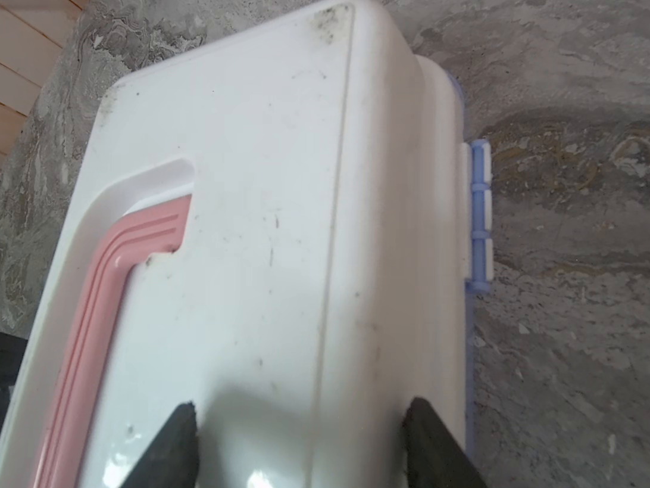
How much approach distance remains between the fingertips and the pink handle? 55 millimeters
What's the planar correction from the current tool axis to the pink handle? left 46 millimeters; up 17 millimeters
